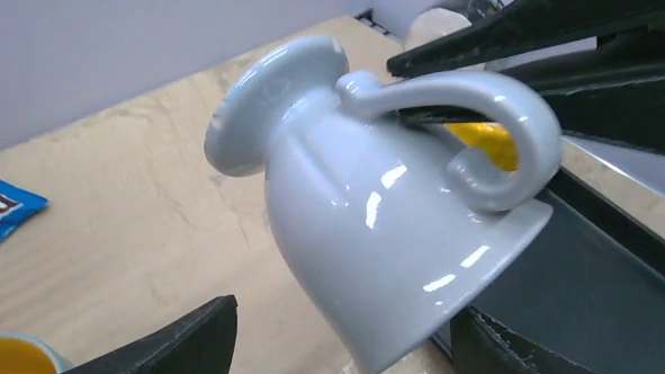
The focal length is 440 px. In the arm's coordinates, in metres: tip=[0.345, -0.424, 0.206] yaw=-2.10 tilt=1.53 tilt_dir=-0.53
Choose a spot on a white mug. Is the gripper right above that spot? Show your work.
White mug: at (396, 220)
Going straight down, the gripper lands at: (343, 310)
Error right in the picture ≈ 0.015 m
Error up in the picture ≈ 0.003 m
Picture right, in the arm's axes = (cos(yaw), sin(yaw)) = (cos(-2.10), sin(-2.10)) = (-0.505, -0.863)
Picture up, in the arm's axes = (-sin(yaw), cos(yaw)) = (0.863, -0.505)
Move = error right × picture right + error up × picture up = 0.015 × (-0.505, -0.863) + 0.003 × (0.863, -0.505) = (-0.005, -0.014) m
Goal = tip + move = (0.345, -0.424) + (-0.005, -0.014) = (0.340, -0.438) m
Length of the move = √((-0.005)² + (-0.014)²) = 0.015 m
Lined up (within 0.02 m)? 0.015 < 0.02, so yes
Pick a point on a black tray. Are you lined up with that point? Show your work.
Black tray: at (599, 291)
Going straight down, the gripper lands at: (343, 310)
Error right in the picture ≈ 0.222 m
Error up in the picture ≈ 0.131 m
Picture right, in the arm's axes = (cos(yaw), sin(yaw)) = (cos(-2.10), sin(-2.10)) = (-0.505, -0.863)
Picture up, in the arm's axes = (-sin(yaw), cos(yaw)) = (0.863, -0.505)
Move = error right × picture right + error up × picture up = 0.222 × (-0.505, -0.863) + 0.131 × (0.863, -0.505) = (0.001, -0.258) m
Goal = tip + move = (0.345, -0.424) + (0.001, -0.258) = (0.346, -0.682) m
Length of the move = √(0.001² + (-0.258)²) = 0.258 m
Lined up (within 0.02 m)? 0.258 ≥ 0.02, so no
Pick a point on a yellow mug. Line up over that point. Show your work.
Yellow mug: at (28, 363)
Going straight down, the gripper lands at: (343, 310)
Error right in the picture ≈ -0.162 m
Error up in the picture ≈ 0.018 m (as if seen from straight overhead; perspective puts the point's pixel below the landing spot)
Picture right, in the arm's axes = (cos(yaw), sin(yaw)) = (cos(-2.10), sin(-2.10)) = (-0.505, -0.863)
Picture up, in the arm's axes = (-sin(yaw), cos(yaw)) = (0.863, -0.505)
Move = error right × picture right + error up × picture up = -0.162 × (-0.505, -0.863) + 0.018 × (0.863, -0.505) = (0.097, 0.131) m
Goal = tip + move = (0.345, -0.424) + (0.097, 0.131) = (0.442, -0.293) m
Length of the move = √(0.097² + 0.131²) = 0.163 m
Lined up to begin with (within 0.02 m)? 0.163 ≥ 0.02, so no
